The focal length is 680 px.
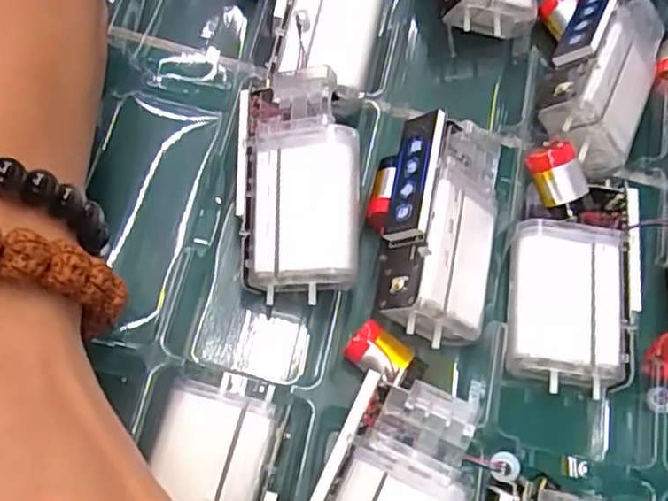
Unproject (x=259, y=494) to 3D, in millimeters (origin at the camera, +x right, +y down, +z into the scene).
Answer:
(-24, 76, 209)

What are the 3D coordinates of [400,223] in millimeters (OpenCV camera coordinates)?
(23, -9, 238)

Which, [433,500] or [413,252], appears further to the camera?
[413,252]

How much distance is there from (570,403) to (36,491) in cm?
20.3

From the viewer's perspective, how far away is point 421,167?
24.5 cm

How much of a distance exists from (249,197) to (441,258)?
73 mm

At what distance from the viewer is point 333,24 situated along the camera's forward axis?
30.3cm

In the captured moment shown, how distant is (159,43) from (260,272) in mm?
123

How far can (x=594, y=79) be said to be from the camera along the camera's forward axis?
25.4 centimetres

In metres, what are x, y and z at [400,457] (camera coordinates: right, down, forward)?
(0.020, 0.064, 0.208)

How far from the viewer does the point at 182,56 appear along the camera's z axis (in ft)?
0.941

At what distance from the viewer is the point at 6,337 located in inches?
5.87

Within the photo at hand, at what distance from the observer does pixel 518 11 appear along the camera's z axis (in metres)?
0.286

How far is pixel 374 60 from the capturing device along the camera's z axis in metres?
0.316

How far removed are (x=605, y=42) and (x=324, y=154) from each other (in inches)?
4.61

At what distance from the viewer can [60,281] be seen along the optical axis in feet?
0.533

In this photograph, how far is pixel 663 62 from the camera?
293mm

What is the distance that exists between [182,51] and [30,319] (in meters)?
0.167

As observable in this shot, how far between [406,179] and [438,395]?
7.9cm
